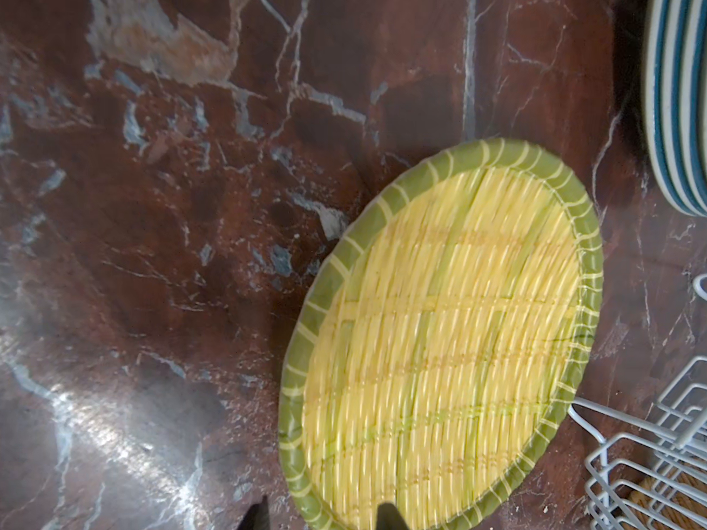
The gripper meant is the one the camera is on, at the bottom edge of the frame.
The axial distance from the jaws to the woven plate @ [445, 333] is 84mm.
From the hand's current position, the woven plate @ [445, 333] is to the right.
